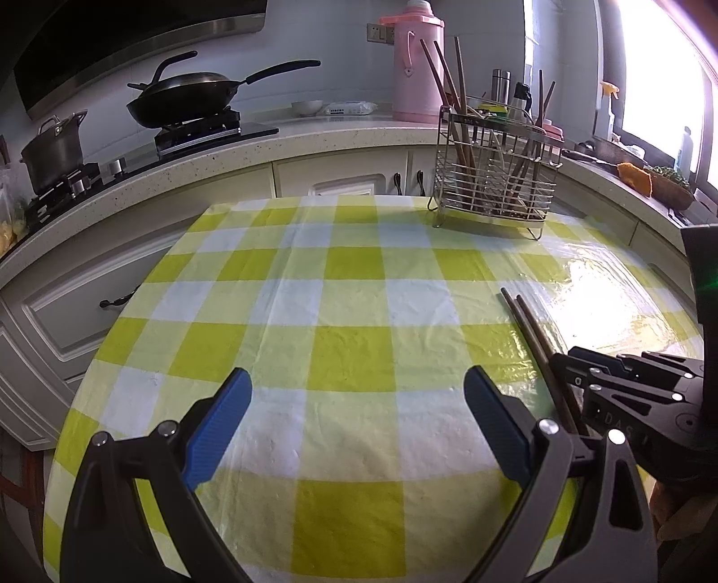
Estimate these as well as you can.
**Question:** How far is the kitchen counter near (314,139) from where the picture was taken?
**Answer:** around 16.4 inches

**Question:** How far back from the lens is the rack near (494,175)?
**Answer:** around 11.5 inches

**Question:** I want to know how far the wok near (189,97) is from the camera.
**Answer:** around 15.7 inches

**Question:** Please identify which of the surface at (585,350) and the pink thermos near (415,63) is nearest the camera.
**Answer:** the surface at (585,350)

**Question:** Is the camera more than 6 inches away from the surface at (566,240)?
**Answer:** yes

